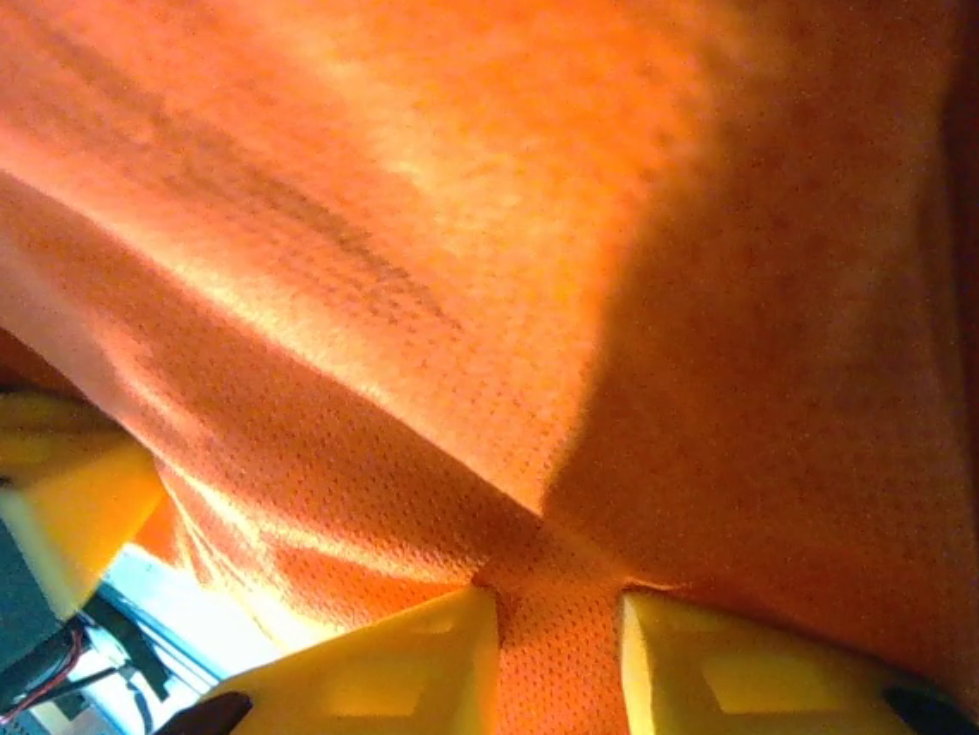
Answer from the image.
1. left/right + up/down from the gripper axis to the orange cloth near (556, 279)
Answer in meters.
Left by 0.001 meters, then up by 0.048 meters.
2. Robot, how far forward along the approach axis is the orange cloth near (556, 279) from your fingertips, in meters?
About 0.005 meters.
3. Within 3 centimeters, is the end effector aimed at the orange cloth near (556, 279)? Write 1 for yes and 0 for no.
0
